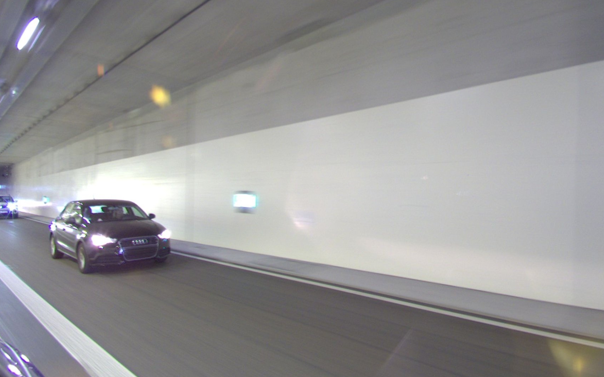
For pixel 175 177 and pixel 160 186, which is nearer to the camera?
pixel 175 177

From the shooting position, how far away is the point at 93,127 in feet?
56.9

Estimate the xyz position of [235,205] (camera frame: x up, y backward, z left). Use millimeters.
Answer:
(-434, -9441, 1789)

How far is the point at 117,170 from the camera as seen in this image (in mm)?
15560

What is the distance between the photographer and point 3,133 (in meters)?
19.0

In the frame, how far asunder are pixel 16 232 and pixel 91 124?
608 cm

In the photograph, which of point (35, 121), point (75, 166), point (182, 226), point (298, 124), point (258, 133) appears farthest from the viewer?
point (75, 166)

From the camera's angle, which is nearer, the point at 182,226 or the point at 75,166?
the point at 182,226

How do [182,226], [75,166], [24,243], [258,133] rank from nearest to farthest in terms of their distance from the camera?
[258,133] → [182,226] → [24,243] → [75,166]

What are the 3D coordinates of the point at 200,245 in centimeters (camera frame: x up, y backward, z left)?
(-167, -1055, 302)

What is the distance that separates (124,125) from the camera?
15.2 m

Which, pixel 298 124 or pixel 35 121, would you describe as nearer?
pixel 298 124

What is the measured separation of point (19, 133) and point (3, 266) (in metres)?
14.5

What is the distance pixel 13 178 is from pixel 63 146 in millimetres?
24804

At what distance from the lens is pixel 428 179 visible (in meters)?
5.80

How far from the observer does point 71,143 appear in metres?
21.4

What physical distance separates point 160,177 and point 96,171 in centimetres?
726

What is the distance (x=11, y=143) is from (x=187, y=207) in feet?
61.0

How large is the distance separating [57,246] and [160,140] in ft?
17.7

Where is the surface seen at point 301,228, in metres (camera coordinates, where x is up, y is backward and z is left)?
(-0.85, -7.72, 0.02)

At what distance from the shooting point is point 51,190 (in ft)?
81.6

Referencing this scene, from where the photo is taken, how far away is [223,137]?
991 centimetres

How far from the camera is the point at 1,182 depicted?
159 feet
